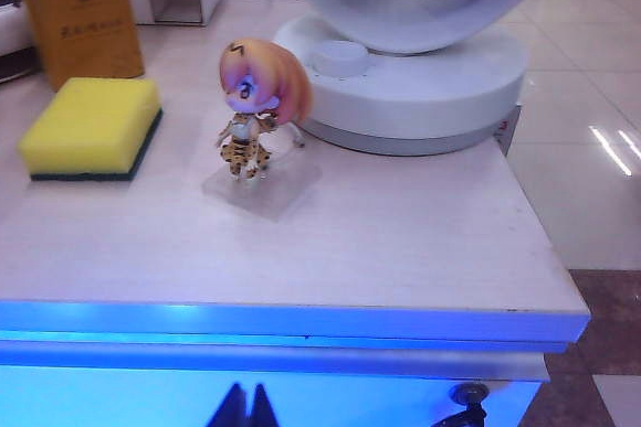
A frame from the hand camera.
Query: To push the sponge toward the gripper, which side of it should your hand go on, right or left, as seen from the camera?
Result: left
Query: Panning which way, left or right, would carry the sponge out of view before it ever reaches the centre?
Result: right
